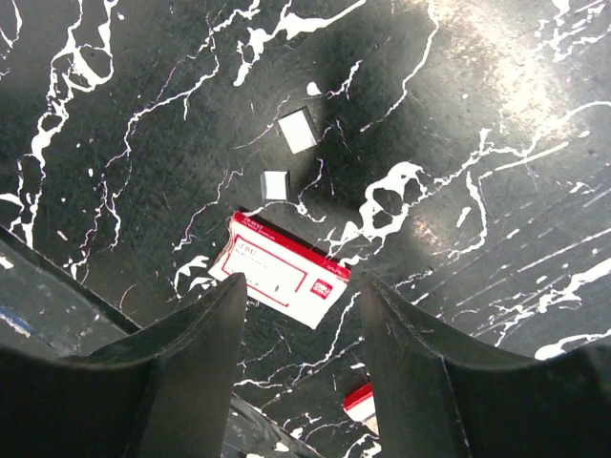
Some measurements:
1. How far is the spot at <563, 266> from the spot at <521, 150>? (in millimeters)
64 mm
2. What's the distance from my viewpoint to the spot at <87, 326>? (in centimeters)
27.2 cm
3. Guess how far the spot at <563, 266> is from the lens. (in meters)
0.178 m
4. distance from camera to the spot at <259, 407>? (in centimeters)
27.1 cm
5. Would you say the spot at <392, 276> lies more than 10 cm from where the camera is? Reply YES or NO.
YES
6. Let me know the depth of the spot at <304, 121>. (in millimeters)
166 mm
